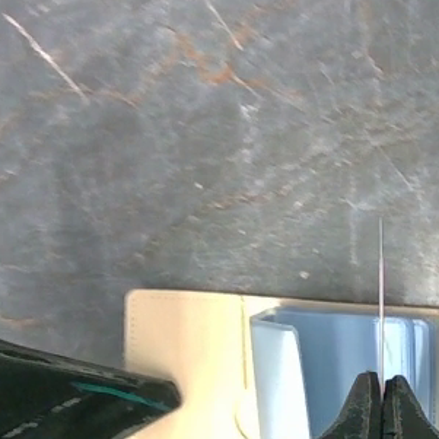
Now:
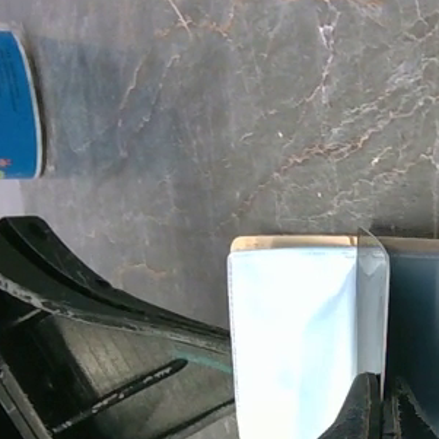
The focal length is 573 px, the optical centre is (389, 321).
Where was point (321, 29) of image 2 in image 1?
[244, 108]
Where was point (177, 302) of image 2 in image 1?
[50, 346]
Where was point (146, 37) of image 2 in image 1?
[17, 96]
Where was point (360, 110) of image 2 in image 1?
[283, 167]
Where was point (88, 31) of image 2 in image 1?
out of view
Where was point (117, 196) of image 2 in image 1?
out of view
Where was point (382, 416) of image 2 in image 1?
on the gripper
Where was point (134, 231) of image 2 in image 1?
out of view
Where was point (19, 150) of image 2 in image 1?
out of view
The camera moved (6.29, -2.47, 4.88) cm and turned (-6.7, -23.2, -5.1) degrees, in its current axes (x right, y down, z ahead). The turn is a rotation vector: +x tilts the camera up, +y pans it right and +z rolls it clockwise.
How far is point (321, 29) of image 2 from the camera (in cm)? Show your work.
Same point in image 1: (244, 108)
Lens distortion: small
With the camera's turn undone = (244, 108) rotated by (6.7, 23.2, 5.1) degrees = (502, 28)
Parallax in x = 502 - 321 = 181 px
Pixels from centre = 502 - 389 = 113 px
Depth = (focal length · move right - pixels from centre · move ahead) / parallax = (573 · 6.29 - 113 · 4.88) / 181 = (3604.17 - 551.44) / 181 = 3052.73 / 181 = 16.9 cm
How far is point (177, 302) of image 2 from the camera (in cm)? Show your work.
Same point in image 1: (50, 346)
Lens distortion: small
With the camera's turn undone = (50, 346) rotated by (6.7, 23.2, 5.1) degrees = (316, 262)
Parallax in x = 316 - 177 = 139 px
Pixels from centre = 316 - 389 = -73 px
Depth = (focal length · move right - pixels from centre · move ahead) / parallax = (573 · 6.29 - (-73) · 4.88) / 139 = (3604.17 - (-356.24)) / 139 = 3960.41 / 139 = 28.5 cm
